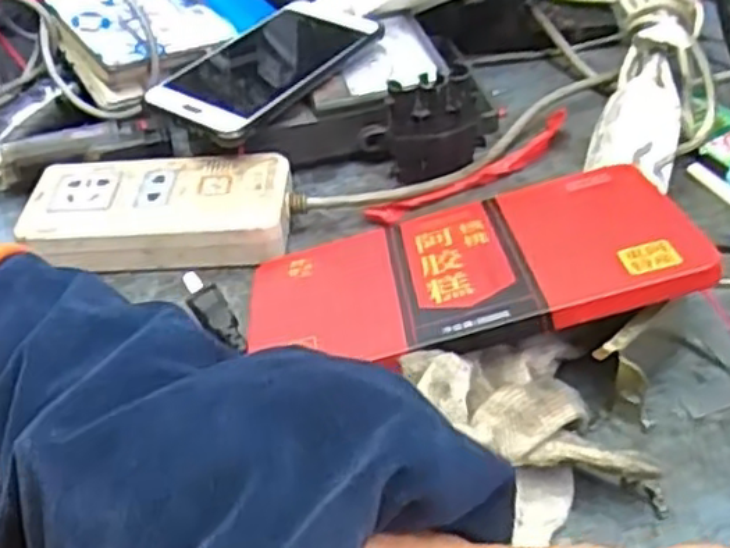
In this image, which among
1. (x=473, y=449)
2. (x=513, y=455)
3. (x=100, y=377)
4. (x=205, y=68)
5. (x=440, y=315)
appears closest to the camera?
(x=473, y=449)

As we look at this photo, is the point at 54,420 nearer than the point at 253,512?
No

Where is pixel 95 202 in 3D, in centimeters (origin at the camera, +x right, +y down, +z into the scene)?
(-15.3, -4.1, 49.4)

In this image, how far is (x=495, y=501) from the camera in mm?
229

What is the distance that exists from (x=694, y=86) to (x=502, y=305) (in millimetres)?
265

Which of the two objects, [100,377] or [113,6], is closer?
[100,377]

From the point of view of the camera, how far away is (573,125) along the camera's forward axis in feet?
1.868

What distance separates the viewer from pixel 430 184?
0.519 metres

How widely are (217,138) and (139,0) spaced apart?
0.190 meters

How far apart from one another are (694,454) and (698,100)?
0.882ft

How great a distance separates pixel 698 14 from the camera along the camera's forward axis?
0.594m

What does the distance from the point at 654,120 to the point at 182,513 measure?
1.194 ft

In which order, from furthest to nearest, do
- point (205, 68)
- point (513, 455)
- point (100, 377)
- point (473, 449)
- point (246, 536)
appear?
point (205, 68) > point (513, 455) > point (100, 377) > point (473, 449) > point (246, 536)

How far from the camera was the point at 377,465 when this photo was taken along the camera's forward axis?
7.67 inches

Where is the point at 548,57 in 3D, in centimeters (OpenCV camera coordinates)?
(13.1, -15.5, 63.9)

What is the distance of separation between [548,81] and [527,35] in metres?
0.073

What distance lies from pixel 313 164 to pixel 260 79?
0.084 metres

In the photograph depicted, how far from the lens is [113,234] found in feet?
1.582

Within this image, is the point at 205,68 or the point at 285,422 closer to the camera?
the point at 285,422

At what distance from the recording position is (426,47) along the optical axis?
0.621 metres

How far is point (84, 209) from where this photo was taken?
0.490 metres

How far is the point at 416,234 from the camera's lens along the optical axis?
444 millimetres

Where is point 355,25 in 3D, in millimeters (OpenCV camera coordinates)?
(-7, -167, 593)
